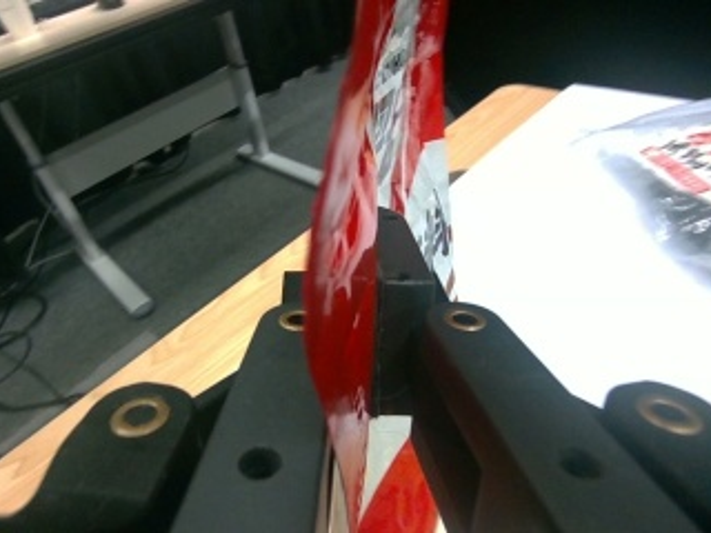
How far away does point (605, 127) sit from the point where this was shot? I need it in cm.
About 54 cm
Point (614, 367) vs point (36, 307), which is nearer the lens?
Point (614, 367)
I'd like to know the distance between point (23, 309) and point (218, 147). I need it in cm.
About 104 cm
